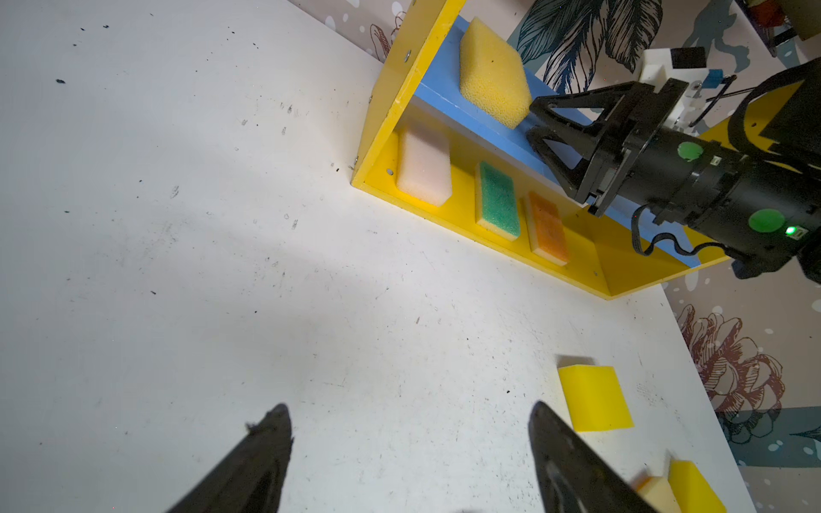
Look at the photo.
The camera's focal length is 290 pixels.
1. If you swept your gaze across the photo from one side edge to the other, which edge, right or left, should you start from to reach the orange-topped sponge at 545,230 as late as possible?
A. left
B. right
A.
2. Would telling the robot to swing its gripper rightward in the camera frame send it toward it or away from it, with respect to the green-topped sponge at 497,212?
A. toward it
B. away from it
A.
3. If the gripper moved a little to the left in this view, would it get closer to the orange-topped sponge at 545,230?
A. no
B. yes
A.
